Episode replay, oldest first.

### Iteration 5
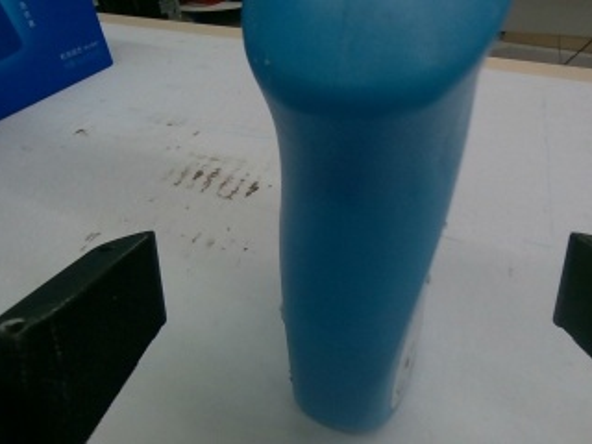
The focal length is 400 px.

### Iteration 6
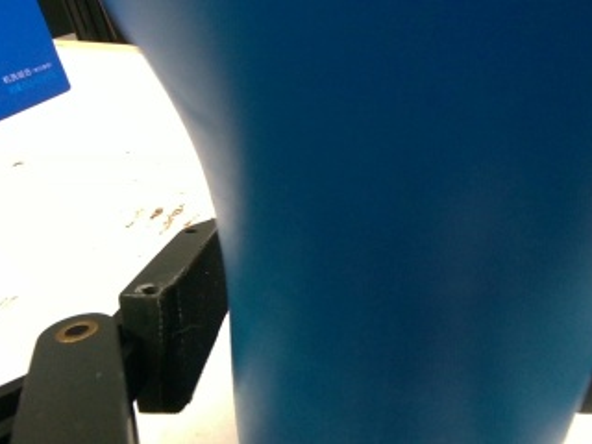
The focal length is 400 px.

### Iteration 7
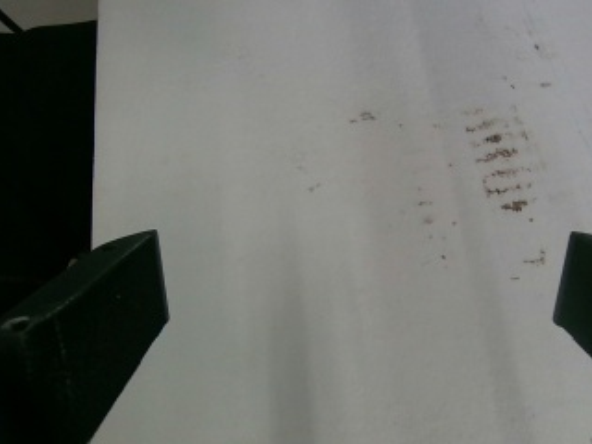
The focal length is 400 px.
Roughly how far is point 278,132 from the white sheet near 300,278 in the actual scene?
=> ~90 millimetres
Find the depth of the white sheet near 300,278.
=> ~215 millimetres
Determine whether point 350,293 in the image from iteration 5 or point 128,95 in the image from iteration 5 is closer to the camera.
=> Point 350,293 in the image from iteration 5
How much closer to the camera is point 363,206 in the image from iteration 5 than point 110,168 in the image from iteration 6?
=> 199 millimetres
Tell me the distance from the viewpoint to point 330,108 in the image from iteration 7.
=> ~250 millimetres
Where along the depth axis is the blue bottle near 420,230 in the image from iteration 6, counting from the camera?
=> ~43 millimetres
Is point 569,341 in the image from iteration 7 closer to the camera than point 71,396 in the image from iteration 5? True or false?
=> False
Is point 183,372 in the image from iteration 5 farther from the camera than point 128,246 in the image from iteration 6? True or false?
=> False
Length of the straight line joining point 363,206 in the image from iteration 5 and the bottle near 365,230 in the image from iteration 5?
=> ~7 millimetres
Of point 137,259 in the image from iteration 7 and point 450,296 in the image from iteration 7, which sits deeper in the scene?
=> Point 450,296 in the image from iteration 7
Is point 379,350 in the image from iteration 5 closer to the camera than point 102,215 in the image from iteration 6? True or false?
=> True
